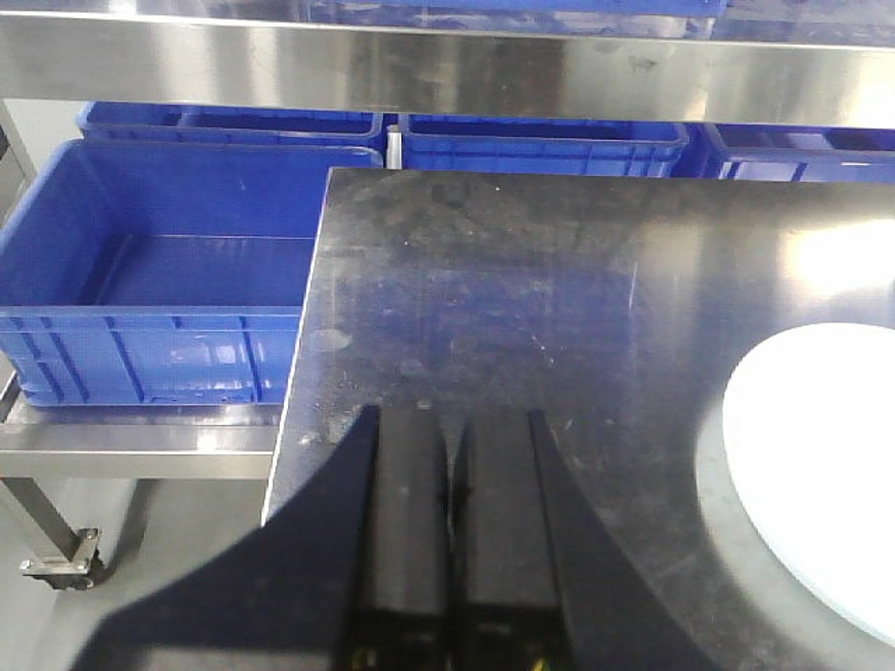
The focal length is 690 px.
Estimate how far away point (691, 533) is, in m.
0.31
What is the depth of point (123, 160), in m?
0.92
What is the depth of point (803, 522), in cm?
32.0
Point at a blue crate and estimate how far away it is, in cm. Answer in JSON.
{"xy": [157, 259], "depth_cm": 97.8}
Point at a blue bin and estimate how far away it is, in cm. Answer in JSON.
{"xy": [101, 119], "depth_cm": 95.3}
